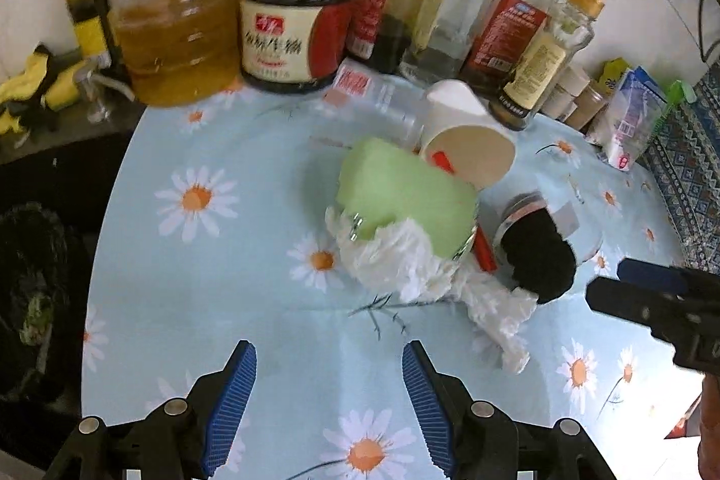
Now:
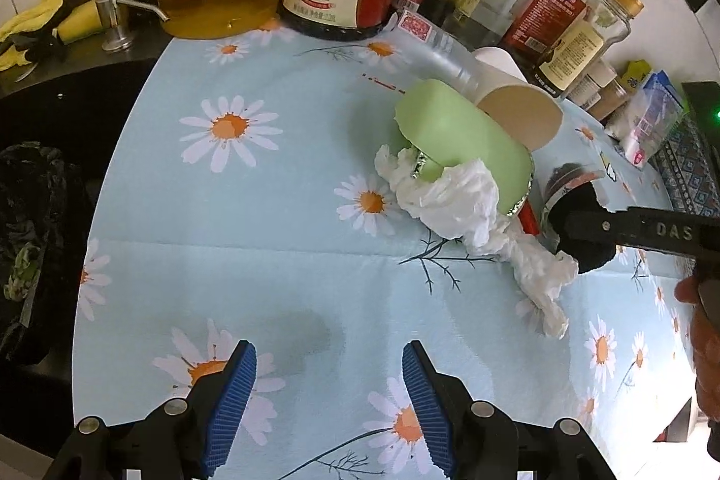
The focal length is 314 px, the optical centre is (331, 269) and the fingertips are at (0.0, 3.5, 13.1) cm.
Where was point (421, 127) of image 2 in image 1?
[355, 190]
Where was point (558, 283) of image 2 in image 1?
[513, 319]
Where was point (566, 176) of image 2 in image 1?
[512, 209]
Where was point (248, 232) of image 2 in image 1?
[215, 297]
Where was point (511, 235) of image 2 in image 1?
[462, 277]
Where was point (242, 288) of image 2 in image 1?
[212, 344]
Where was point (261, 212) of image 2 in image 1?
[225, 277]
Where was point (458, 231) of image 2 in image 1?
[387, 290]
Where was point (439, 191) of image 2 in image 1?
[371, 252]
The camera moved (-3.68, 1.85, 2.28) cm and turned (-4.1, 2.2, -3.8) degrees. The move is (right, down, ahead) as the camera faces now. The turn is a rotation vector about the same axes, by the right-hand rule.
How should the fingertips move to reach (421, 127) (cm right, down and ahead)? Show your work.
Match in image 1: (355, 190)
Lens distortion: too large to triangulate
Estimated depth ≈ 14.3 cm
Right of the camera ≈ 4.6 cm
Down from the camera ≈ -7.2 cm
Offset = (right, down, depth) - fingertips = (4.6, -7.2, 14.3) - (0.0, 3.5, 13.1) = (4.6, -10.7, 1.2) cm
Between the fingers? no
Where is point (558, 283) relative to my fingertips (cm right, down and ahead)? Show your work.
Match in image 1: (513, 319)
Lens distortion: too large to triangulate
Estimated depth ≈ 17.1 cm
Right of the camera ≈ 15.3 cm
Down from the camera ≈ 0.9 cm
Offset = (right, down, depth) - fingertips = (15.3, 0.9, 17.1) - (0.0, 3.5, 13.1) = (15.3, -2.6, 4.0) cm
Between the fingers? no
